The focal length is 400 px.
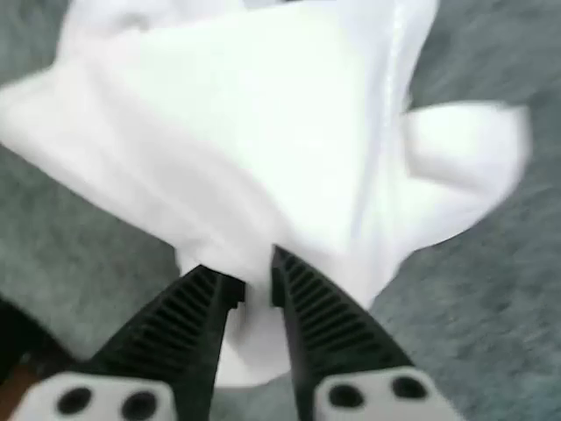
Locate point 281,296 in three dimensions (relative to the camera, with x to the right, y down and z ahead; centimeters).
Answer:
(0.2, 2.7, 11.8)

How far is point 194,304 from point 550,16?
5.53 inches

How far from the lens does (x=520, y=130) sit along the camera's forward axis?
144 millimetres

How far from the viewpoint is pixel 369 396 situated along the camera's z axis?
0.07 m

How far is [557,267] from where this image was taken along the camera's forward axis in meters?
0.18

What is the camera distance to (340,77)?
135mm

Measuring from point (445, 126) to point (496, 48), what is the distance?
1.14 inches

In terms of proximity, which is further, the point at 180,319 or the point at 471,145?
the point at 471,145

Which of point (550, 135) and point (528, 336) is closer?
point (550, 135)

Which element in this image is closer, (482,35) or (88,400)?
(88,400)

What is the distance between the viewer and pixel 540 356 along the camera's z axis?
0.21 metres

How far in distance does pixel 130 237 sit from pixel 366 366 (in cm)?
14.5

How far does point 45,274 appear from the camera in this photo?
0.22 meters

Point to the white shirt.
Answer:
(263, 132)

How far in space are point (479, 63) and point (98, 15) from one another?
12.9 cm

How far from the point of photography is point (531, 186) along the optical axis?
0.515 feet

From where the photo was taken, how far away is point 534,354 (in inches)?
8.44

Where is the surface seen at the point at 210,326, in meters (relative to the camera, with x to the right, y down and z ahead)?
(-0.016, 0.030, 0.098)
